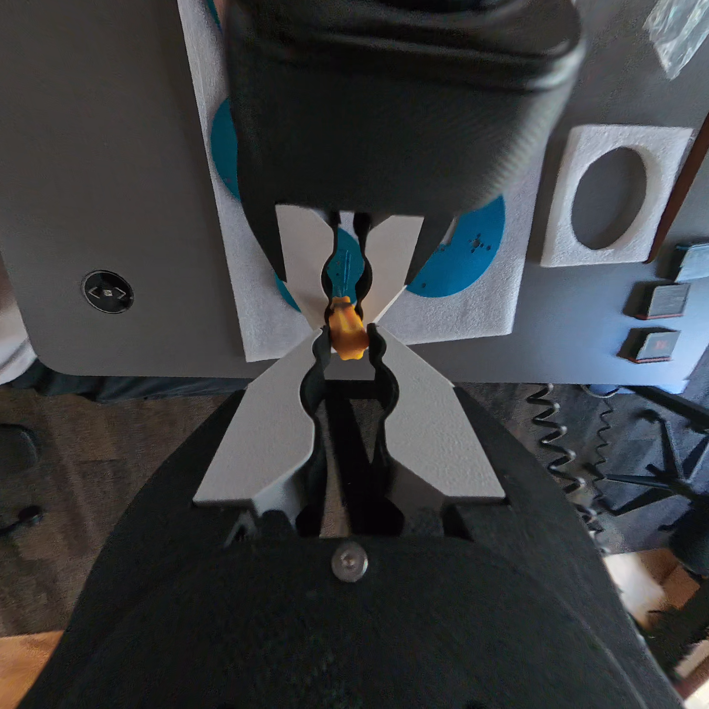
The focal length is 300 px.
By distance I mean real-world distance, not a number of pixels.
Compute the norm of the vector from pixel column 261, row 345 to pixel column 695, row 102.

45.5 cm

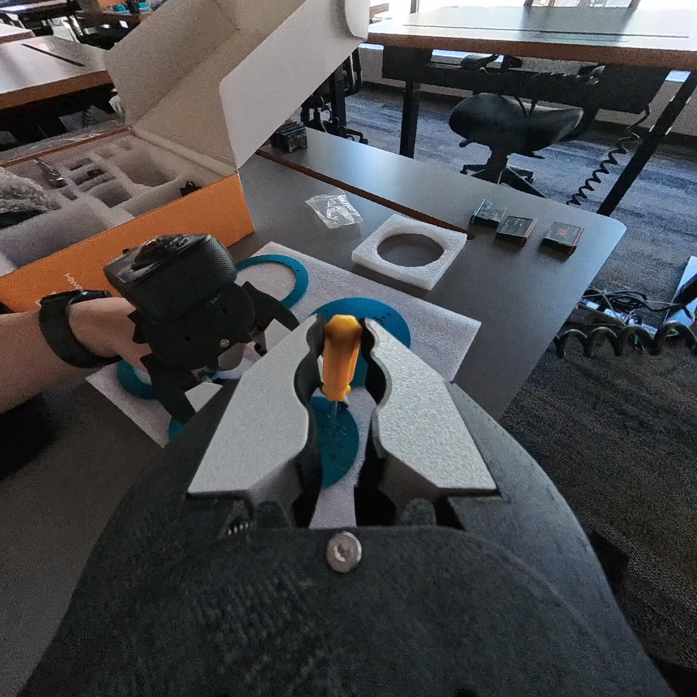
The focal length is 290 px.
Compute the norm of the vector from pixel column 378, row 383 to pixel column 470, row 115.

174.9 cm

